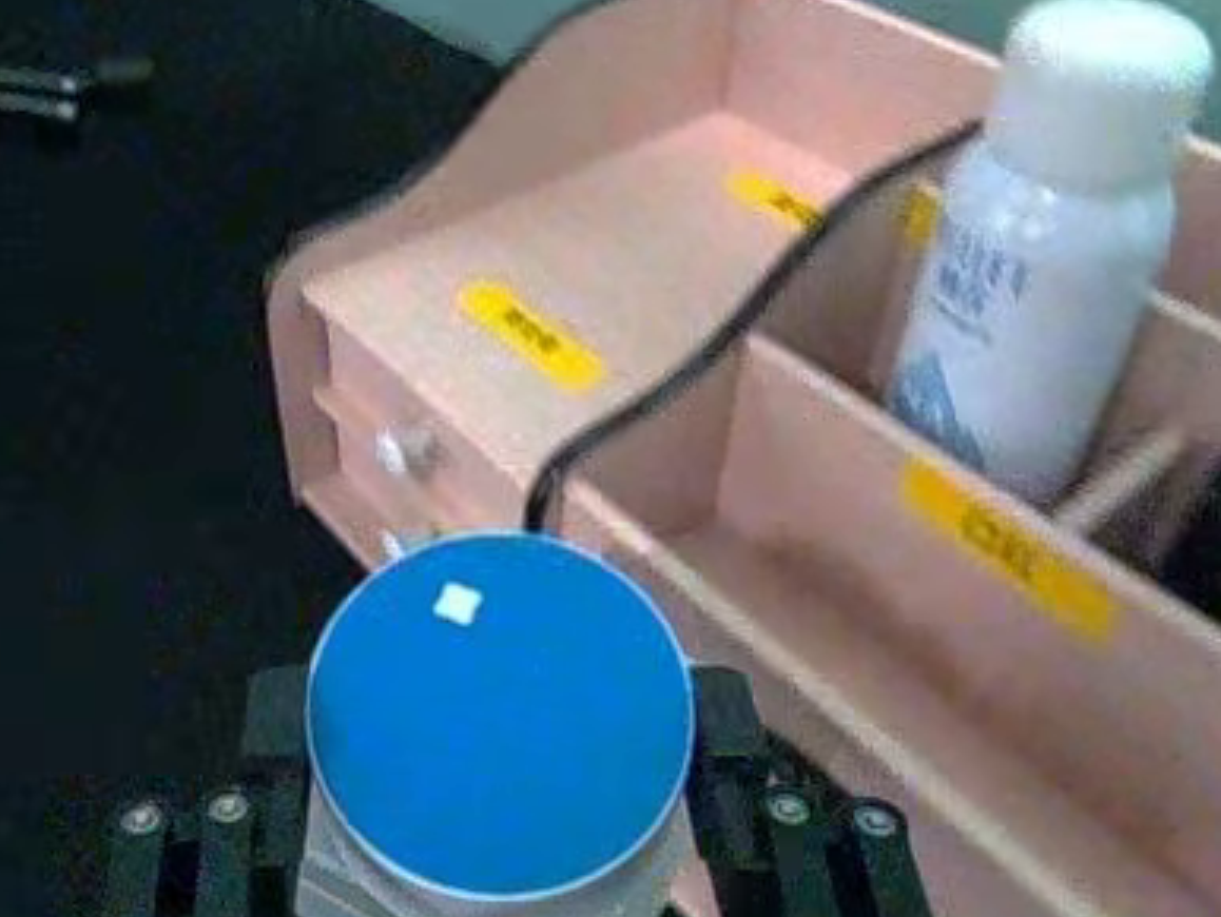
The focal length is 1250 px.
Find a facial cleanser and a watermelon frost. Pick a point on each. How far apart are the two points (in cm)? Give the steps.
Facial cleanser: at (1051, 238), depth ≈ 23.9 cm
Watermelon frost: at (498, 735), depth ≈ 14.6 cm
Offset in the image plane ≈ 12.8 cm
Depth offset = 23.9 − 14.6 = 9.3 cm
Total distance = √(offset in the image plane² + depth offset²) = √(12.8² + 9.3²) = 15.8 cm
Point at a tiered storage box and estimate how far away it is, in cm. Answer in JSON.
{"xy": [608, 238], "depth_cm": 37.0}
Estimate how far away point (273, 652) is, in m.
0.354
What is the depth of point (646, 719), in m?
0.146
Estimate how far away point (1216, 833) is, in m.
0.240
